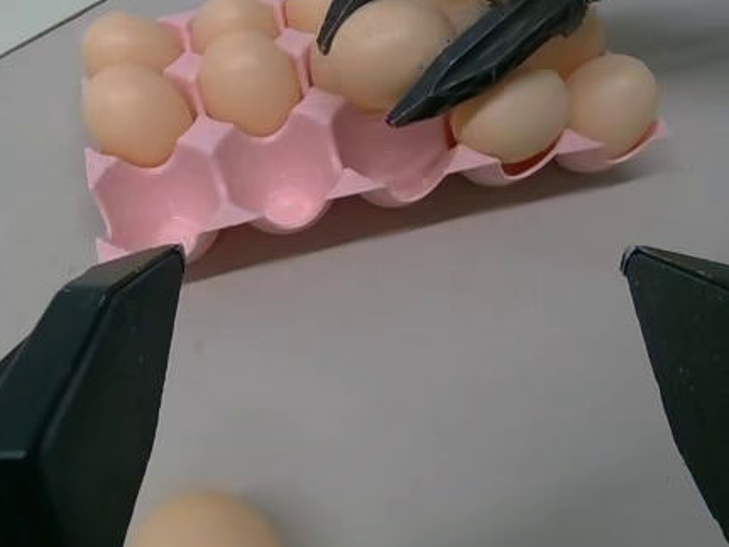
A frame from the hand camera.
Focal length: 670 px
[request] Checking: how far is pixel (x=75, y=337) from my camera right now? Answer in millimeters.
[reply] approximately 68 millimeters
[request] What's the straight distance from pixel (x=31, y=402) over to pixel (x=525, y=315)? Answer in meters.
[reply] approximately 0.201 meters
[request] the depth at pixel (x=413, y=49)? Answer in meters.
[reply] approximately 0.229 meters
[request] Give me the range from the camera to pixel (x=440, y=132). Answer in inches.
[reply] approximately 9.9 inches
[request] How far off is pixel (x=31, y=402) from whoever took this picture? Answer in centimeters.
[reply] approximately 6.2 centimeters
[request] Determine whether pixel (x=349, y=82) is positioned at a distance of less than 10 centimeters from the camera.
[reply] no
